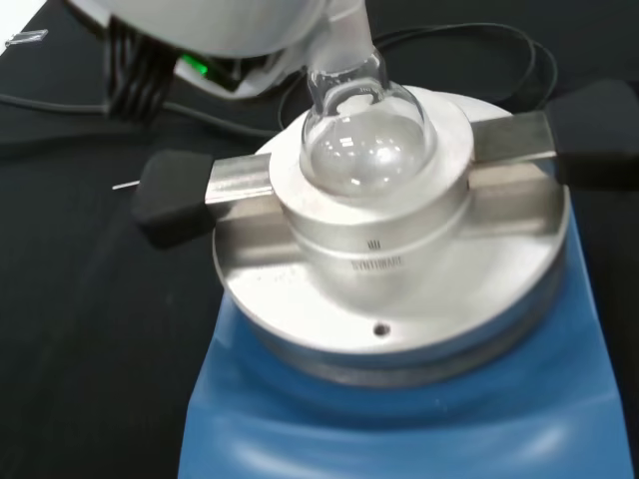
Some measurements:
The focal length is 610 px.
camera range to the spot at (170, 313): 0.349 metres
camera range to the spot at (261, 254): 0.269 metres
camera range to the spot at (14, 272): 0.398 metres
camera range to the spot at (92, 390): 0.326 metres
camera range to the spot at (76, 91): 0.535 metres
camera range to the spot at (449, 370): 0.238 metres
